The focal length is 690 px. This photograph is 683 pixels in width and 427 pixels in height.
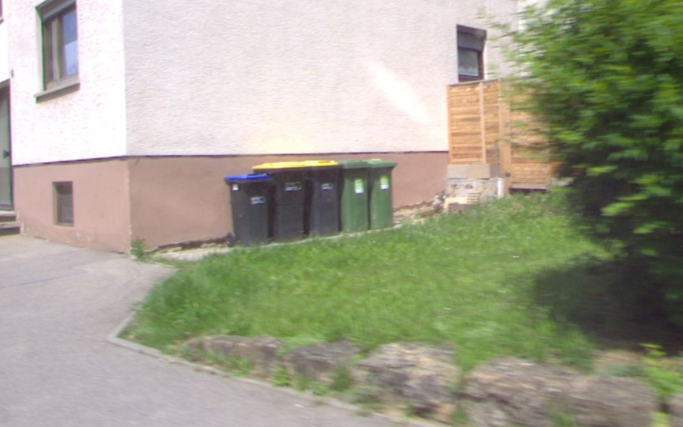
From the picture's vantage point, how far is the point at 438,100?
12.9m

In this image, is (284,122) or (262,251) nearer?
(262,251)

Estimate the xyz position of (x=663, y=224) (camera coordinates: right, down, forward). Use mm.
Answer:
(1656, 63, 3400)

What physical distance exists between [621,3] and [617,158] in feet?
2.71

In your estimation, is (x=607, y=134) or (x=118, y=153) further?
(x=118, y=153)

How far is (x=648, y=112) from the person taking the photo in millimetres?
3400

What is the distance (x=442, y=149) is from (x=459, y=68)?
1.68 m

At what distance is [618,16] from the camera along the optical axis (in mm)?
3701

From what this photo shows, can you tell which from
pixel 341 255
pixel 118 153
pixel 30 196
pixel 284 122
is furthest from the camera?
pixel 30 196

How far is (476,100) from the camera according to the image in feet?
41.3

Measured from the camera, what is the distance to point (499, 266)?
21.9ft

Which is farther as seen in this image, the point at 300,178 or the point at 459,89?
the point at 459,89

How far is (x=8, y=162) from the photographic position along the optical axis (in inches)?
591

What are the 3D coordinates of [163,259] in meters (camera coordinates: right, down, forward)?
(-2.02, 0.49, 8.59)

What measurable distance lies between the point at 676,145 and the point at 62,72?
10.3m

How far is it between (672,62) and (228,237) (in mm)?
7494

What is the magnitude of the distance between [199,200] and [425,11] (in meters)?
5.64

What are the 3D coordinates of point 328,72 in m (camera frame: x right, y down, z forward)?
(-0.19, -2.16, 11.10)

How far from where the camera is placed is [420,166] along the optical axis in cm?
1264

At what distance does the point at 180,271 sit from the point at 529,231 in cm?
436

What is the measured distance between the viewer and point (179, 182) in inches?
373

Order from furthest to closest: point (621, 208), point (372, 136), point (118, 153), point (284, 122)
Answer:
point (372, 136)
point (284, 122)
point (118, 153)
point (621, 208)

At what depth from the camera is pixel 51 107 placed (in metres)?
11.5
